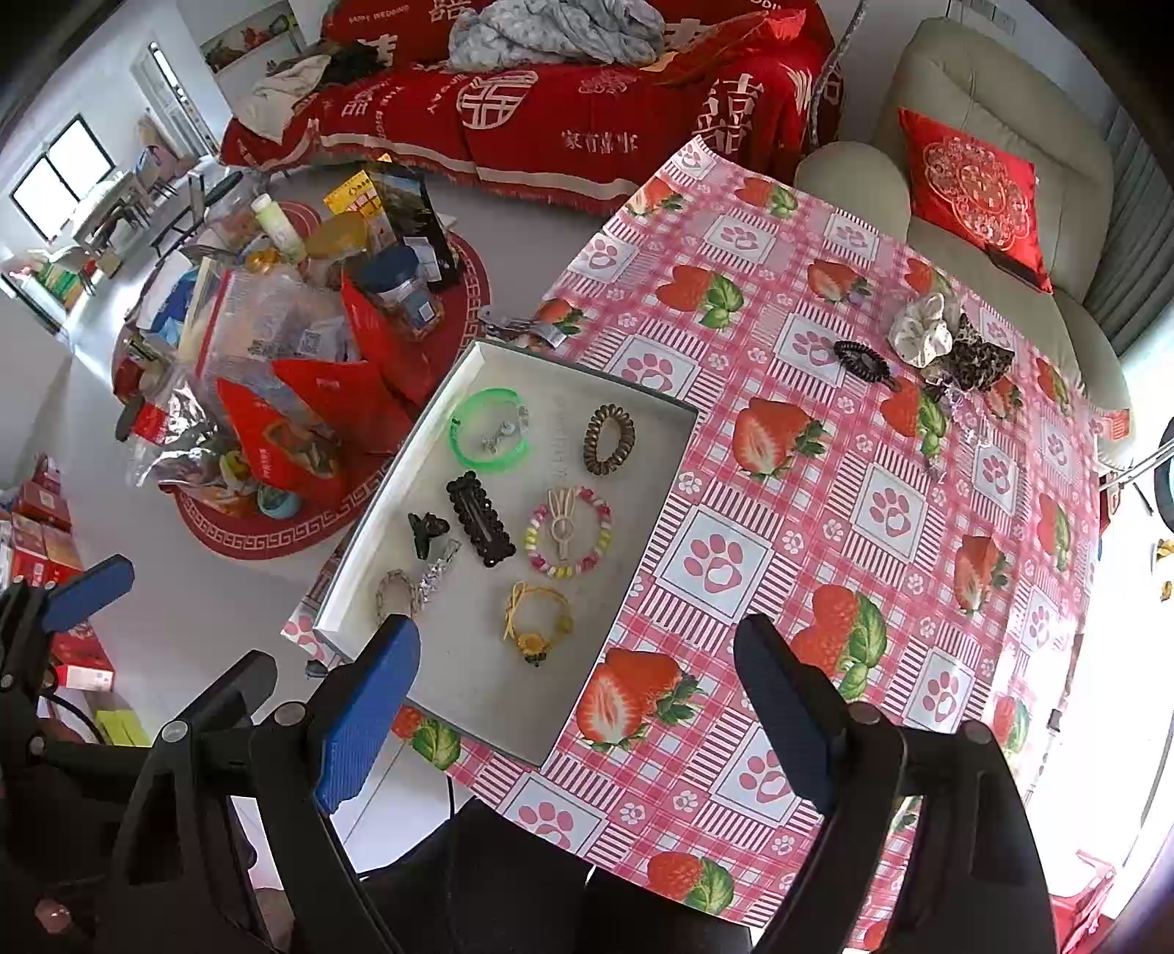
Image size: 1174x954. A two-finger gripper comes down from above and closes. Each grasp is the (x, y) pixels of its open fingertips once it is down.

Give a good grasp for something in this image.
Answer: [[575, 433], [646, 451]]

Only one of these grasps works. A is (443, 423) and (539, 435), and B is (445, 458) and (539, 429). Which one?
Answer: B

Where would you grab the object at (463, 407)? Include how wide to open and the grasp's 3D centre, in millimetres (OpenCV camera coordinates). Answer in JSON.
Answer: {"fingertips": [[445, 456], [534, 401]], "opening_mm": 90, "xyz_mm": [-73, -62, 378]}

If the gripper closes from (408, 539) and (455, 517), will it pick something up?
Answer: Yes

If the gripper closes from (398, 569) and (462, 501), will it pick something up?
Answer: Yes

